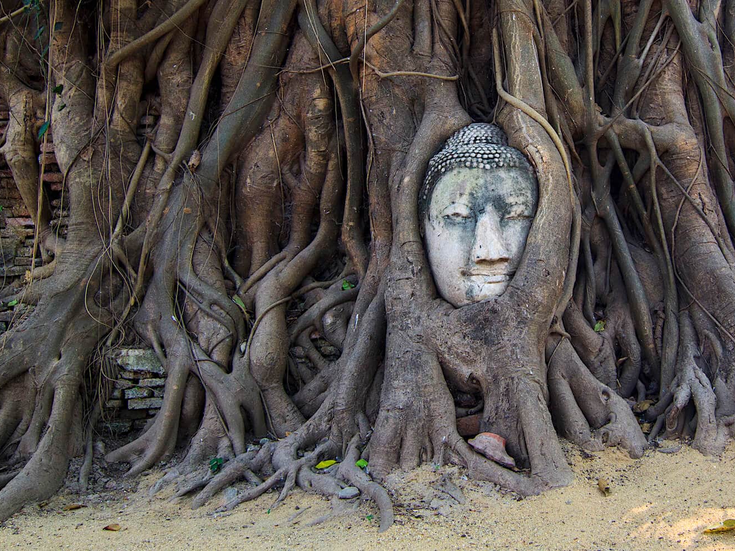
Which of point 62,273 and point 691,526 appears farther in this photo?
point 62,273

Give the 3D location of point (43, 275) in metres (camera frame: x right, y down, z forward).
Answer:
(-2.23, 0.00, 4.19)

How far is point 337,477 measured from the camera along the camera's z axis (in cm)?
299

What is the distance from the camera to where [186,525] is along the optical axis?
284 centimetres

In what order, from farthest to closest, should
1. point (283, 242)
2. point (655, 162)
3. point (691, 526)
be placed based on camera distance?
point (283, 242), point (655, 162), point (691, 526)

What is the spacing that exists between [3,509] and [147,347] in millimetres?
1237

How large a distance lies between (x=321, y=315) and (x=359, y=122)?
1.34 m

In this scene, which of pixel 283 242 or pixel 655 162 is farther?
pixel 283 242

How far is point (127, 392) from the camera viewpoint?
12.7ft

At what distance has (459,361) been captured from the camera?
3.13m

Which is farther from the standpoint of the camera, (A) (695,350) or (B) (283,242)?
(B) (283,242)

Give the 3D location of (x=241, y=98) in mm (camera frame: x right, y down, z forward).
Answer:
(-884, -1242, 4300)

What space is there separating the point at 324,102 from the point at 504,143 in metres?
1.37

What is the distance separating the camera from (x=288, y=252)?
4333 millimetres

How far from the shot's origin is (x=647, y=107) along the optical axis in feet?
12.9

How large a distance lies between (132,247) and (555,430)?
2.92 m

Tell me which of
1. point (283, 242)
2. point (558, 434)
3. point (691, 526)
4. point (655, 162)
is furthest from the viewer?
point (283, 242)

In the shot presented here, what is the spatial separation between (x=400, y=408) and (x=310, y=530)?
764 mm

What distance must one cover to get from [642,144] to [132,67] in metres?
3.45

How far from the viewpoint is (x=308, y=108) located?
168 inches

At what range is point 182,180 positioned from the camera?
14.0 ft

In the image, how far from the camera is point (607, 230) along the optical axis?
3.88 m

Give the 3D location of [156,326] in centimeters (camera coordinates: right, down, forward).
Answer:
(-139, 33, 402)
